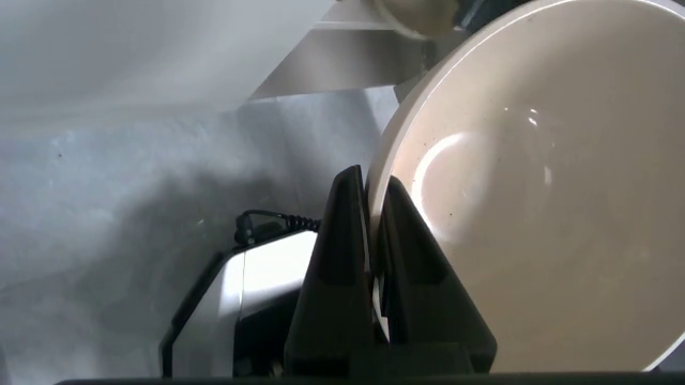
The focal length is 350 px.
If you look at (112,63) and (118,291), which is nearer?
(112,63)

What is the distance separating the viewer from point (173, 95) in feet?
1.386

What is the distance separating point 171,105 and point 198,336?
32.7 cm

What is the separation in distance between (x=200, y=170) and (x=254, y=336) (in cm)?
34.3

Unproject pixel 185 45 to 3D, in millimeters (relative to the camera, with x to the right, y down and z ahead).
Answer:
(-127, -124, 286)

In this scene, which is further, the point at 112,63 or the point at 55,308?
the point at 55,308

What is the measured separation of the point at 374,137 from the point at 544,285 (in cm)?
74.5

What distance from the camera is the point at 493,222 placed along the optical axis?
0.170 m

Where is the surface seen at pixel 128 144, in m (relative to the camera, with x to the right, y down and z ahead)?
(-0.385, -0.092, 0.632)

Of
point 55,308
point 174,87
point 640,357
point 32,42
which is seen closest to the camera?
point 640,357

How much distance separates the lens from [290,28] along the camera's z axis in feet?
1.025

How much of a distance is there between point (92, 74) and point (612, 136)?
363mm

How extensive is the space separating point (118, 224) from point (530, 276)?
26.95 inches

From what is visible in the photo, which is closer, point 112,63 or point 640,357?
point 640,357

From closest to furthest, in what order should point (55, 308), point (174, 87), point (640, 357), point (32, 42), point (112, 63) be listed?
point (640, 357)
point (32, 42)
point (112, 63)
point (174, 87)
point (55, 308)

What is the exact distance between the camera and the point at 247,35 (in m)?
0.301

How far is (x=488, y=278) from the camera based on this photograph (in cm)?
16.7

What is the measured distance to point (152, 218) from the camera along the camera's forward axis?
0.662m

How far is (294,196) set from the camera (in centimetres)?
79.8

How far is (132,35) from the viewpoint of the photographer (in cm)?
24.8

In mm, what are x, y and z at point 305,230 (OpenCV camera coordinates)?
(-57, 57, 573)

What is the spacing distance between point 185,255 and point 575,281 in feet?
2.258

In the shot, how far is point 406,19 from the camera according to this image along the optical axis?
0.447m
